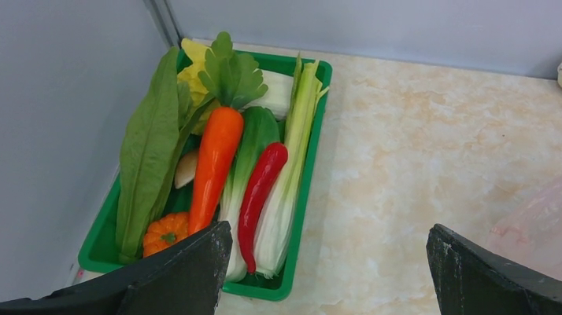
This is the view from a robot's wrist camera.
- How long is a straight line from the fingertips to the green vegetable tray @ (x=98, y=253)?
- 367 millimetres
